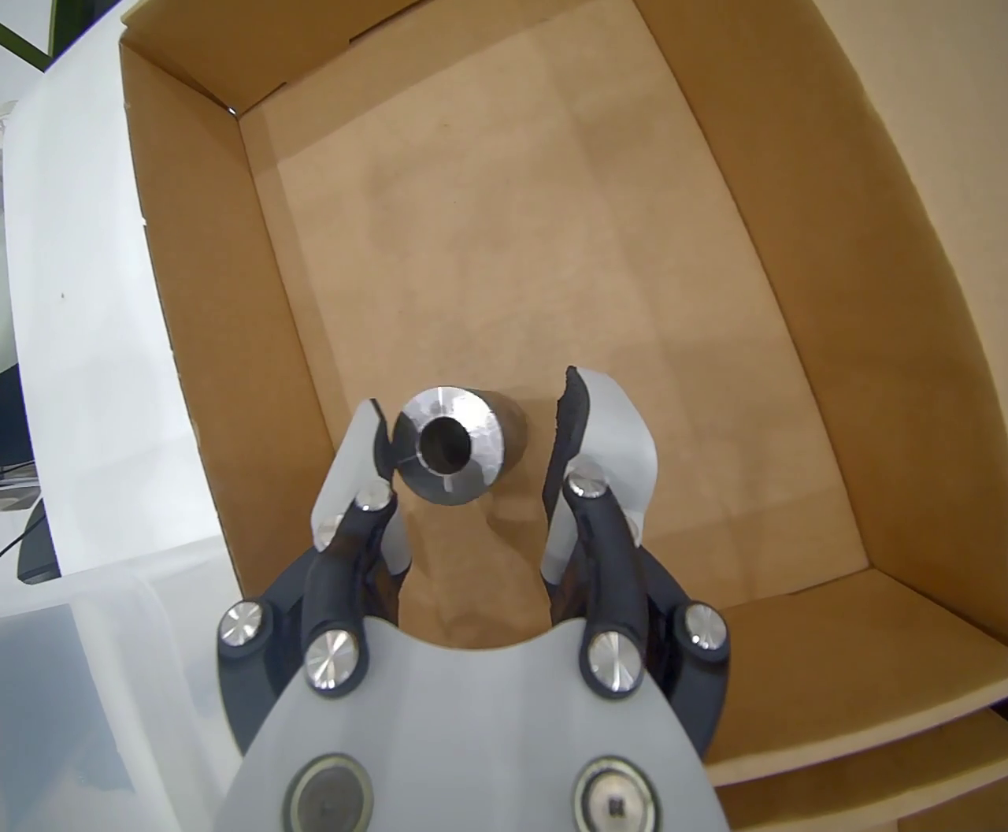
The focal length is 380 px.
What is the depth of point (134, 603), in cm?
21.7
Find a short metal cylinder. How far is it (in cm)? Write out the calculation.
Pixel: (457, 440)
Opposite edges: (459, 388), (459, 504)
Apparent size = 504 - 388 = 116 px
Real size: about 3.6 cm
Depth = focal length * real size / apparent size = 380 * 3.6 / 116 = 11.8 cm
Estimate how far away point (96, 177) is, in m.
0.23
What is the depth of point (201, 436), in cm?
12.5
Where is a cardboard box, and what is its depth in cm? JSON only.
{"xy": [498, 195], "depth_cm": 16.4}
